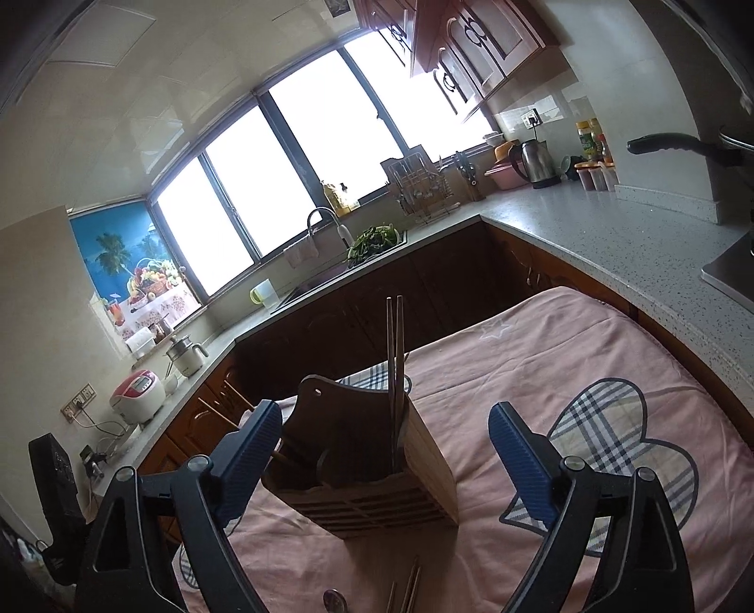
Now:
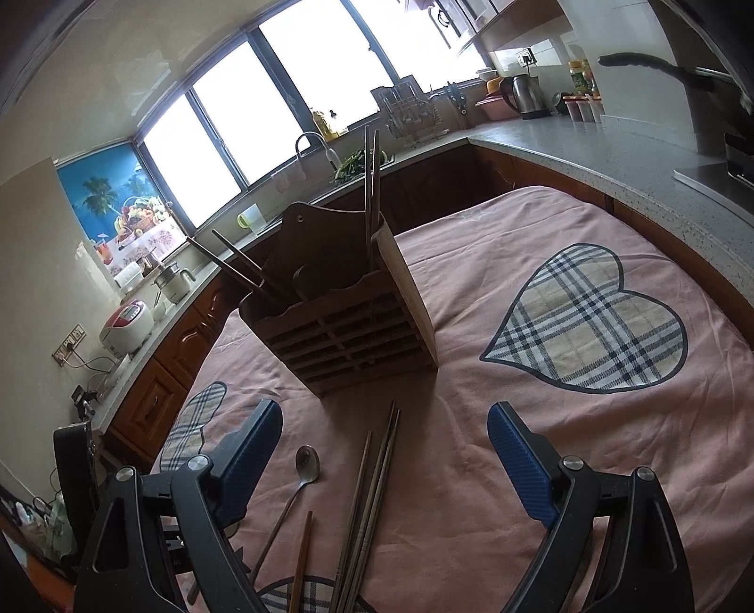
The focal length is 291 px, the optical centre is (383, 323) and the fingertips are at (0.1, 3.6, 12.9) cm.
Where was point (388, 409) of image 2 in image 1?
[410, 564]
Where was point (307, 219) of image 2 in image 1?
[324, 393]
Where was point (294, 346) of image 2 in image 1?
[319, 511]
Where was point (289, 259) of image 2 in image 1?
[306, 422]
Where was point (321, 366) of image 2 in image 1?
[346, 524]
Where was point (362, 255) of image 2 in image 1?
[384, 432]
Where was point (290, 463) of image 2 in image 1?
[317, 598]
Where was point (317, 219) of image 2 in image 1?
[335, 395]
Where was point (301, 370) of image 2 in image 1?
[326, 524]
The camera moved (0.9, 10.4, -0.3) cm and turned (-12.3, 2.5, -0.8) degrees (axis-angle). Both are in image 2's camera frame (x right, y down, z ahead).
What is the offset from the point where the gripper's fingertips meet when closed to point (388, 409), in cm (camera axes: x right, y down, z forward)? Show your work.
In image 1: (410, 564)
Lens distortion: too large to triangulate
Depth ≈ 25.8 cm
Right of the camera ≈ 0.4 cm
Down from the camera ≈ 7.8 cm
From the fingertips = (right, down, depth) - fingertips = (0.4, 7.8, 25.8) - (0.1, 3.6, 12.9) = (0.3, 4.2, 12.9) cm
Between the fingers? no
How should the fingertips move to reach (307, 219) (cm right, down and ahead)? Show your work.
In image 1: (324, 393)
Lens distortion: too large to triangulate
Depth ≈ 25.1 cm
Right of the camera ≈ -7.1 cm
Down from the camera ≈ -9.7 cm
From the fingertips = (right, down, depth) - fingertips = (-7.1, -9.7, 25.1) - (0.1, 3.6, 12.9) = (-7.2, -13.3, 12.2) cm
Between the fingers? no
